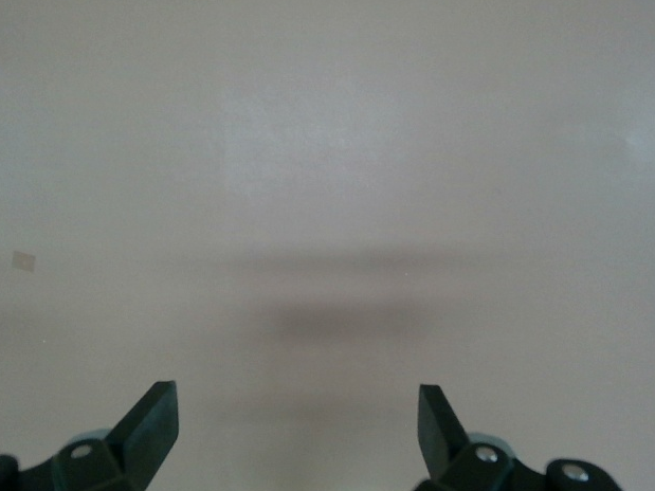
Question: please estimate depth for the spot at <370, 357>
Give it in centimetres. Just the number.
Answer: 58.4

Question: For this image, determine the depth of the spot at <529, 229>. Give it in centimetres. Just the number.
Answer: 56.4

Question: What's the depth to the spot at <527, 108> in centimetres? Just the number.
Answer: 54.3

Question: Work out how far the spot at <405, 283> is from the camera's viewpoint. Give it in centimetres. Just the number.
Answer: 57.1

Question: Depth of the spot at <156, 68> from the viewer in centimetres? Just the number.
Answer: 53.1

